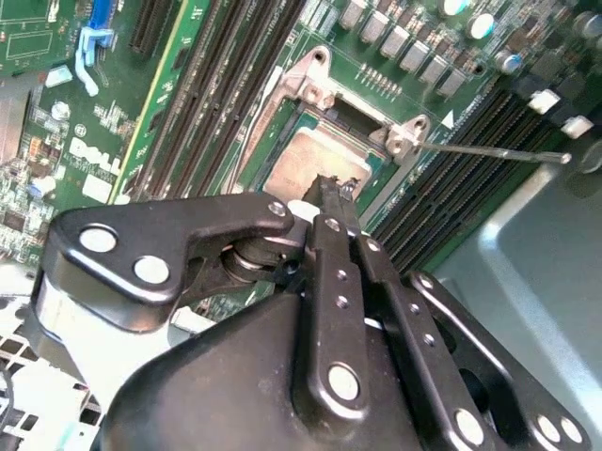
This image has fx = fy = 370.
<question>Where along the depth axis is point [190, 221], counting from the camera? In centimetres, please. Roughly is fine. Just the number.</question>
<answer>9</answer>
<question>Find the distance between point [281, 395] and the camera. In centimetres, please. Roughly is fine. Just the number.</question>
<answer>6</answer>
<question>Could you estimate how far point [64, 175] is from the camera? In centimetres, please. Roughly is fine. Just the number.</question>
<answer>19</answer>
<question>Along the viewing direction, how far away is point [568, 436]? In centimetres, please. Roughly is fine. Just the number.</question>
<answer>8</answer>
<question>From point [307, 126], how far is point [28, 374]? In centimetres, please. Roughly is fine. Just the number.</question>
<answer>24</answer>
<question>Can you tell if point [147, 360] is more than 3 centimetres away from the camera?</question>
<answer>yes</answer>
